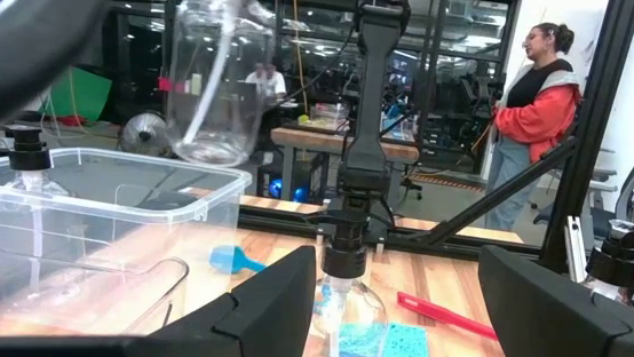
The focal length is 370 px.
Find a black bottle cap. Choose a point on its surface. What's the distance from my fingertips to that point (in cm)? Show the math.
Where the fingertips would meet: at (401, 264), depth ≈ 11.0 cm
Black bottle cap: at (29, 157), depth ≈ 33.6 cm
Ahead = object depth − fingertip depth = 33.6 − 11.0 = 22.6 cm
Right of the fingertips ≈ -32.0 cm
Down from the fingertips ≈ -5.8 cm
Straight-line distance = √(ahead² + right² + down²) = √(22.6² + (-32.0)² + (-5.8)²) = 39.6 cm
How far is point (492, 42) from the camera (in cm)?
411.0
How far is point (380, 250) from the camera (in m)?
0.632
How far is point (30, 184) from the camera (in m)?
0.342
